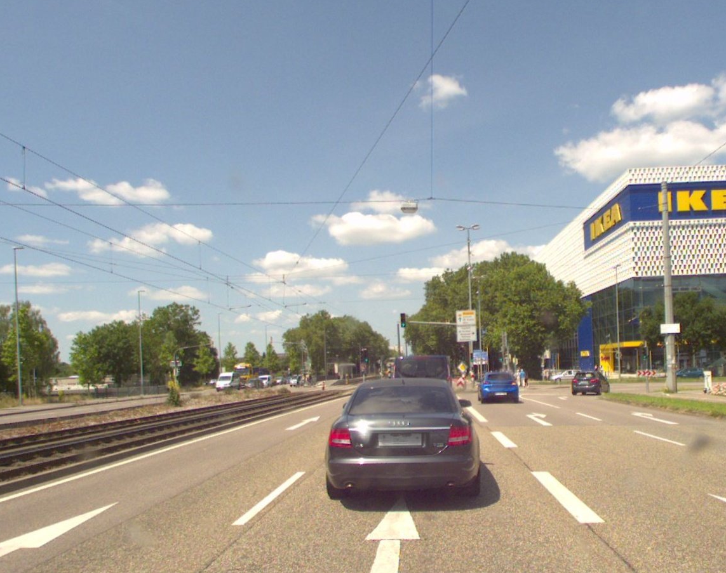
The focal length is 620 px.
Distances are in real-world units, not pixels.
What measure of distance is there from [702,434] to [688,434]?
0.97 feet

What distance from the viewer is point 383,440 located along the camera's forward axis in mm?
6631

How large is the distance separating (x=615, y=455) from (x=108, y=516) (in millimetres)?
7812

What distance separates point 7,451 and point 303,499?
10.1 meters

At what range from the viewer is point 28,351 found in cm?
5338

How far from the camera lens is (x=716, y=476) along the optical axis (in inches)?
305

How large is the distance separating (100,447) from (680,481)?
1394 centimetres

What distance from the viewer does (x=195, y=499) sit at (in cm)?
743

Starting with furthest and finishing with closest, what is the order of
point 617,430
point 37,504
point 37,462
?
1. point 617,430
2. point 37,462
3. point 37,504

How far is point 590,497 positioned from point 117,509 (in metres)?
5.48

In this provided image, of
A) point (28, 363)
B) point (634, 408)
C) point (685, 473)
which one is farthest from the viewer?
point (28, 363)

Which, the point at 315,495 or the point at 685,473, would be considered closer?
the point at 315,495

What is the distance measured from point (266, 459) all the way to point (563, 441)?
602cm

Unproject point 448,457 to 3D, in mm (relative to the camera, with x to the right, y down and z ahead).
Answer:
(946, 1827, 6419)

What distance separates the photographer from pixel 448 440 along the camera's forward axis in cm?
647

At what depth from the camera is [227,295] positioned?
3548cm

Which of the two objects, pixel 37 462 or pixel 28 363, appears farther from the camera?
pixel 28 363

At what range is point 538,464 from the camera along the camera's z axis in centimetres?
910

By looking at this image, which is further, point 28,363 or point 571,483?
point 28,363

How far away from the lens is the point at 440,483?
21.2 ft

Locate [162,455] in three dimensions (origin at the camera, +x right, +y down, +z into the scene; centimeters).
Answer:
(-383, 325, 1196)

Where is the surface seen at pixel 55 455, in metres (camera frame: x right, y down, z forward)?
(-6.88, 3.82, 14.23)

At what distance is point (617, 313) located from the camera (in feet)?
208
